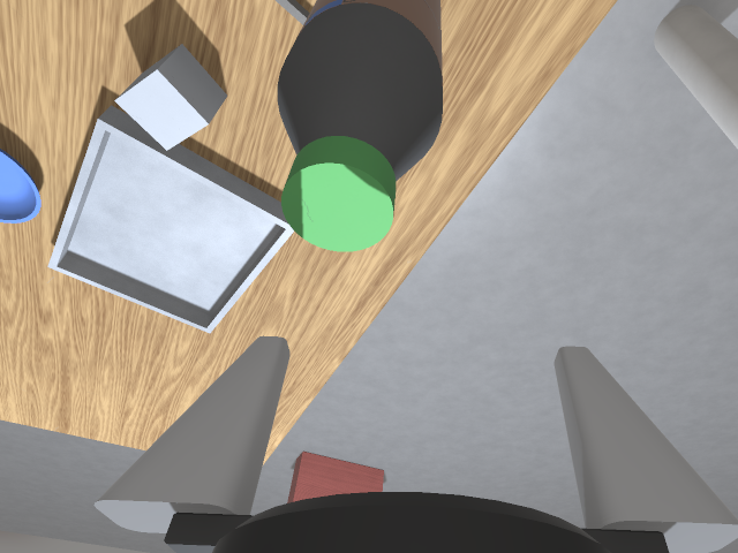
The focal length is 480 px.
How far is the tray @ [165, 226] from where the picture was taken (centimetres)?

39.4

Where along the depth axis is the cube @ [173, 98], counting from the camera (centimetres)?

27.6

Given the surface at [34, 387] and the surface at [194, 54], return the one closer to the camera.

surface at [194, 54]

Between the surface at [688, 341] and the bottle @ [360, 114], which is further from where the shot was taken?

surface at [688, 341]

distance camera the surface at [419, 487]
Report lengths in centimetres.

247.9

